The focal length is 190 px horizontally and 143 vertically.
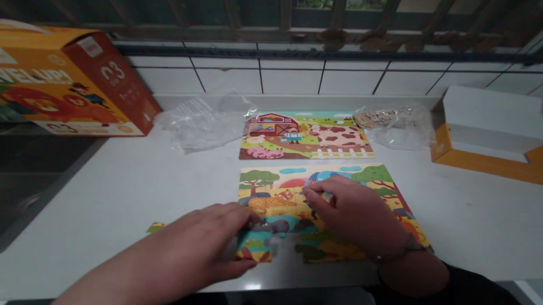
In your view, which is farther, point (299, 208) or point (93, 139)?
point (93, 139)

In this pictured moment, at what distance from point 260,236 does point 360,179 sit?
24.1cm

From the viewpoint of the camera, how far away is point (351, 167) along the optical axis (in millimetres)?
381

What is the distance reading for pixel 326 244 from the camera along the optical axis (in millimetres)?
263

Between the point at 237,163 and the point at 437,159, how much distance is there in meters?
0.431

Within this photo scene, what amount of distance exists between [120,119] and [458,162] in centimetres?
71.4

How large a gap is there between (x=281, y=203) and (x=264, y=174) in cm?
8.6

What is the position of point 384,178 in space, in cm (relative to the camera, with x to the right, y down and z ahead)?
(23.2, 7.1, 35.8)

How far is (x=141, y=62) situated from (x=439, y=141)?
0.694 m

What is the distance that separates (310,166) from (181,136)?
1.046ft

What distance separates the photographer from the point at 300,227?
0.961ft

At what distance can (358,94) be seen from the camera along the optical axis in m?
0.512

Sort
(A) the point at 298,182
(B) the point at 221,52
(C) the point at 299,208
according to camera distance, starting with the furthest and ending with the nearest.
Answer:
(B) the point at 221,52 → (A) the point at 298,182 → (C) the point at 299,208

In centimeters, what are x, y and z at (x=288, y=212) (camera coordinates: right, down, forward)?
(3.0, 13.9, 31.3)

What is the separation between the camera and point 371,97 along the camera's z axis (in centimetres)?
51.1

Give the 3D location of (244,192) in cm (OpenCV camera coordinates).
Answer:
(-4.9, 10.1, 35.2)

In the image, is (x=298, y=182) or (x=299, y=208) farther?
(x=298, y=182)

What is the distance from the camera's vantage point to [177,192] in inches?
14.32

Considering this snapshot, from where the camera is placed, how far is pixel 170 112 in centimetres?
43.0

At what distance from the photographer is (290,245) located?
0.269 meters

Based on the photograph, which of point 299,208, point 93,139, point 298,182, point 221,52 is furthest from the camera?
point 93,139

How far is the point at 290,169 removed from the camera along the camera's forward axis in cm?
38.7
